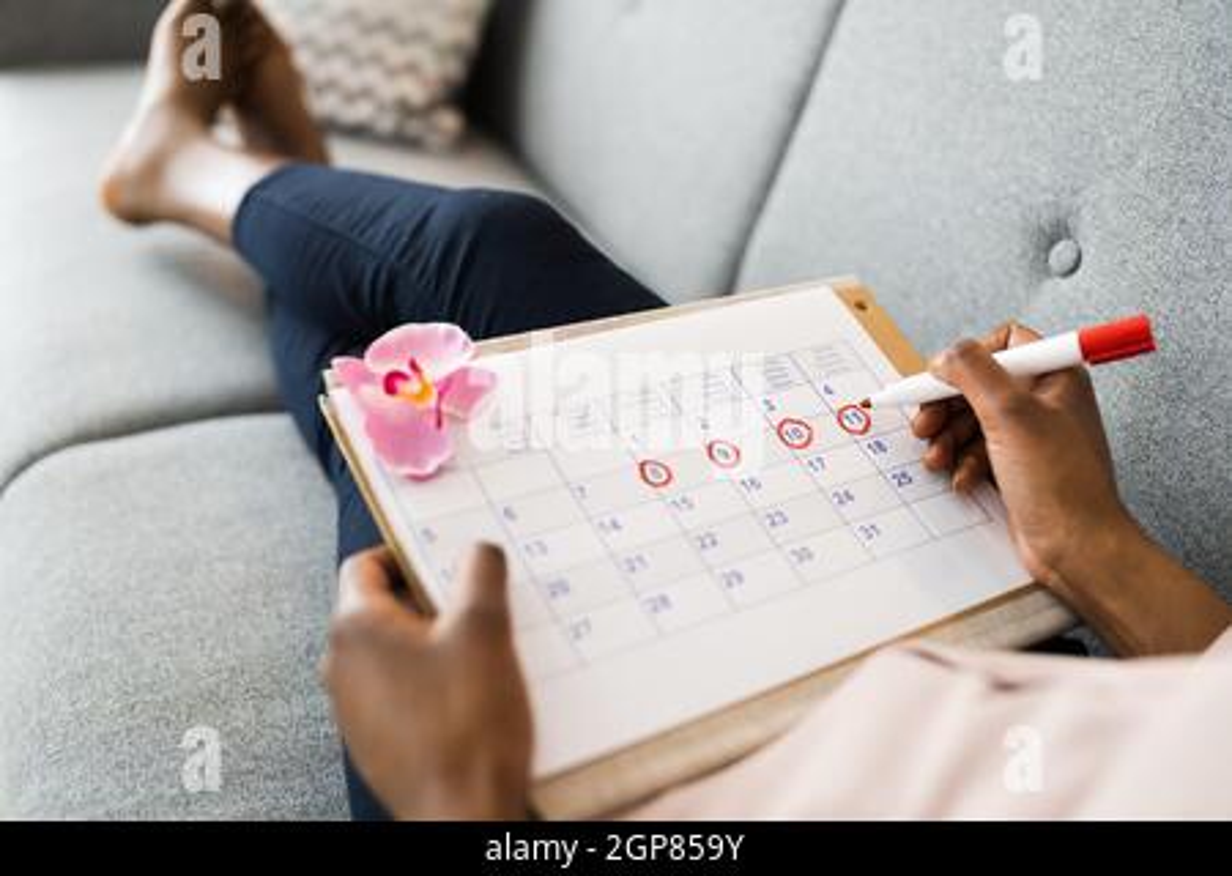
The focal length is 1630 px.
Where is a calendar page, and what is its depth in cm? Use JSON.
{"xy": [696, 513], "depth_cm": 80.7}
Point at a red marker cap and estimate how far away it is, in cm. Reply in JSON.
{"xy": [1118, 340], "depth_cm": 81.0}
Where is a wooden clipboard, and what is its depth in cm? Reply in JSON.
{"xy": [770, 704], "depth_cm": 75.1}
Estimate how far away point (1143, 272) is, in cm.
92.0
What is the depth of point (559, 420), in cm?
82.9
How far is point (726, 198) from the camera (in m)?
1.206
